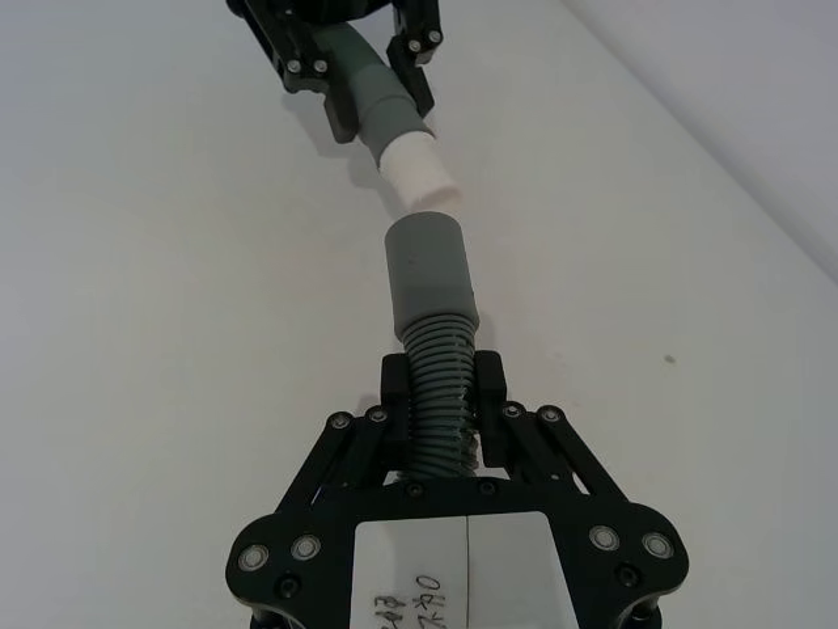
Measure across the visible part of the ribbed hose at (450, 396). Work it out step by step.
True size: about 1.8 cm
Edges: (413, 397), (472, 396)
Size in the image = sqrt((472 - 413)^2 + (397 - 396)^2) = 59 px
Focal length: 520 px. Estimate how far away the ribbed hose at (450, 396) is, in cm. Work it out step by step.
Distance from the camera = focal length * true size / size in the image = 520 * 1.8 / 59 = 15.9 cm
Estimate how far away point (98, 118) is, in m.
0.31
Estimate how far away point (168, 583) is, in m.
0.19
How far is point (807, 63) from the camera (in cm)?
36.5
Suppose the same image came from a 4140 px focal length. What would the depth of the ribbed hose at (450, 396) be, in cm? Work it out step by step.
Distance from the camera = focal length * true size / size in the image = 4140 * 1.8 / 59 = 126.3 cm
